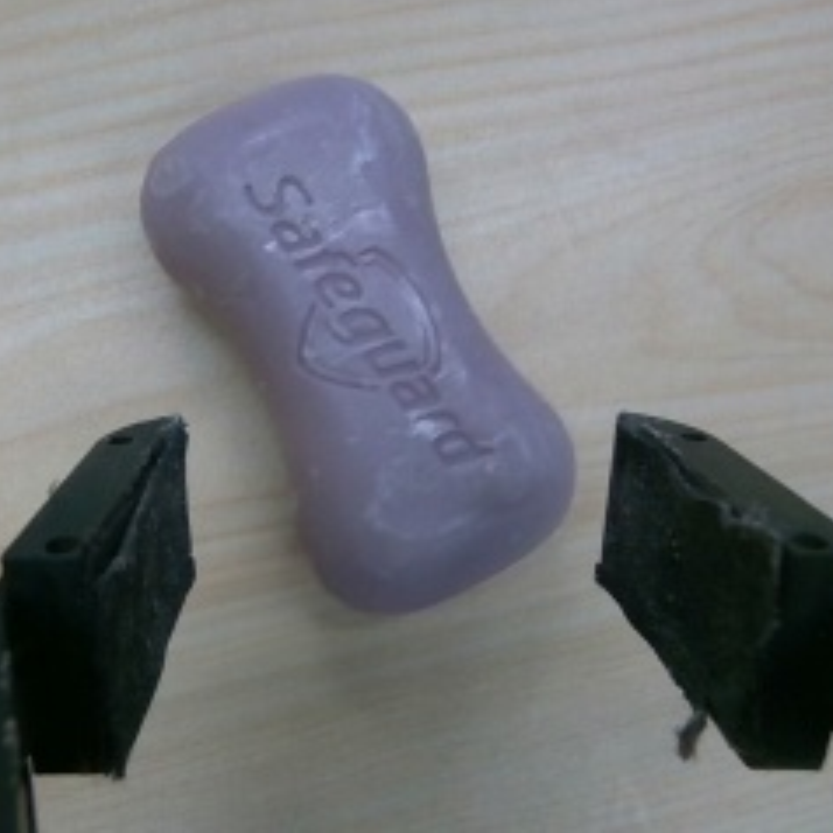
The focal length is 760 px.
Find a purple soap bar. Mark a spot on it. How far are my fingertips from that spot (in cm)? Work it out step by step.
Where the fingertips would meet: pixel (404, 464), depth: about 11.4 cm
Purple soap bar: pixel (292, 225), depth: about 12.5 cm
Forward = object depth - fingertip depth = 12.5 - 11.4 = 1.1 cm
Right of the fingertips: about -1.7 cm
Down from the fingertips: about -3.8 cm
Straight-line distance = sqrt(forward^2 + right^2 + down^2) = sqrt(1.1^2 + (-1.7)^2 + (-3.8)^2) = 4.3 cm
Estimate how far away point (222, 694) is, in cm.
14.5
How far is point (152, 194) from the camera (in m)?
0.129
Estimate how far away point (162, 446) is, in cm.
9.4
